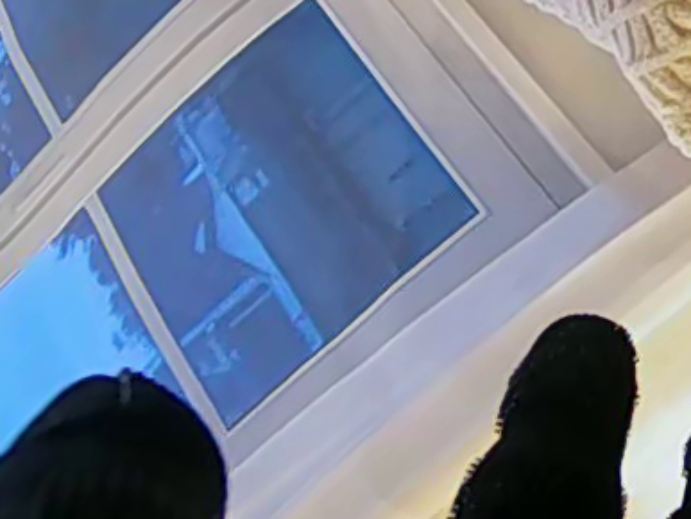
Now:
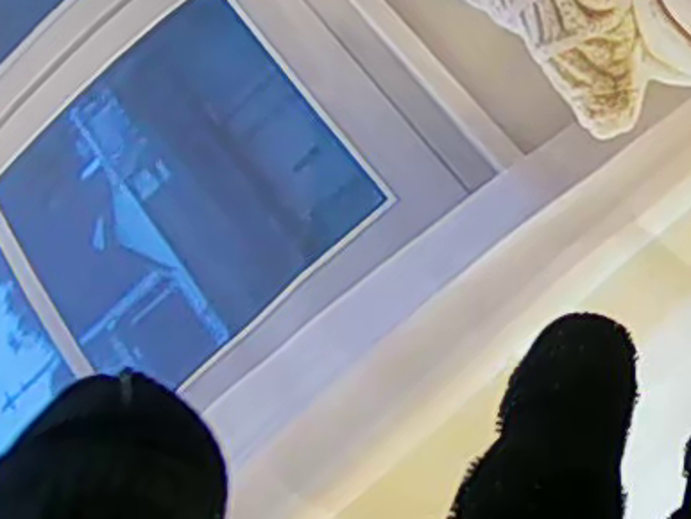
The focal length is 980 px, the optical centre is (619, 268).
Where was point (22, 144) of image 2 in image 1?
[128, 149]
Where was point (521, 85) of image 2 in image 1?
[612, 101]
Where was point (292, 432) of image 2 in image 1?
[382, 438]
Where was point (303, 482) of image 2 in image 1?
[391, 488]
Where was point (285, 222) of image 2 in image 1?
[379, 232]
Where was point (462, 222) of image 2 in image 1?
[552, 237]
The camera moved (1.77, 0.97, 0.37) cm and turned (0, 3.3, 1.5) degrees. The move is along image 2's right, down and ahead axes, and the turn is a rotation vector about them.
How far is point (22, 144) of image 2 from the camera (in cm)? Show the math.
Match in image 1: (128, 149)
Lens distortion: small
Without the rotation = (128, 149) rotated by (0, -3.3, -1.5) degrees = (52, 159)
Shift in x = 52 - 22 = 30 px
Pixels from centre = 52 - 619 = -567 px
Depth = (focal length × move right - pixels from centre × move ahead) / shift = (980 × 1.77 - (-567) × 0.37) / 30 = (1734.6 - (-209.79)) / 30 = 1944.39 / 30 = 64.8 cm
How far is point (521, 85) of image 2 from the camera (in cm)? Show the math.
Match in image 1: (612, 101)
Lens distortion: small
Without the rotation = (612, 101) rotated by (0, -3.3, -1.5) degrees = (551, 102)
Shift in x = 551 - 521 = 30 px
Pixels from centre = 551 - 619 = -68 px
Depth = (focal length × move right - pixels from centre × move ahead) / shift = (980 × 1.77 - (-68) × 0.37) / 30 = (1734.6 - (-25.16)) / 30 = 1759.76 / 30 = 58.7 cm
